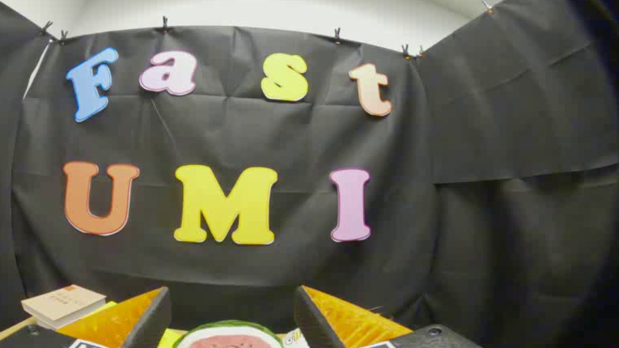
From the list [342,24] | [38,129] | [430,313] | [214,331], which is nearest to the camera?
[214,331]

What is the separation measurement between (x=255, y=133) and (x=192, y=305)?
75.6cm

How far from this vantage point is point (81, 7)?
0.780 meters

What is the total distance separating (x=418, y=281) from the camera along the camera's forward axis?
1.010 metres

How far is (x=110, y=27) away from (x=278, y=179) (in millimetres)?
1237

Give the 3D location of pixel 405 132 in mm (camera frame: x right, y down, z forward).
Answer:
(444, -207, 1108)

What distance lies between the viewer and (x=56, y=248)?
592 millimetres

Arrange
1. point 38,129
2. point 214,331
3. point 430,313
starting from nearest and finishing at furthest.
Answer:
1. point 214,331
2. point 38,129
3. point 430,313

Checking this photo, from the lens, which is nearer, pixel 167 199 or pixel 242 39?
pixel 167 199

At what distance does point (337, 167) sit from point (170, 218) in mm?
640

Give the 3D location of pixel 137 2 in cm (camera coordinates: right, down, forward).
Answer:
(-85.7, -113.6, 89.5)

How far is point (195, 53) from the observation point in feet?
2.956

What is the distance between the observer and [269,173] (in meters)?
0.909

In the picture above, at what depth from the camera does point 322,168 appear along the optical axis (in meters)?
0.970

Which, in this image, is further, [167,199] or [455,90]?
[455,90]

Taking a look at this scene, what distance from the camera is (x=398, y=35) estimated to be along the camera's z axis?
1286 mm

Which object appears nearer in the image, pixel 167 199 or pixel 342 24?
pixel 167 199

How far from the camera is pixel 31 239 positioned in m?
0.539

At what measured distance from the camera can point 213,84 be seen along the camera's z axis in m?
0.898

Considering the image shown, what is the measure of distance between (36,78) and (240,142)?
1068mm

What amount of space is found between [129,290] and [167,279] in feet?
0.538

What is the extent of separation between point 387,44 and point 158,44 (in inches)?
45.68

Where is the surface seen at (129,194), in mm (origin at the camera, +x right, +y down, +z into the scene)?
(-614, 86, 747)
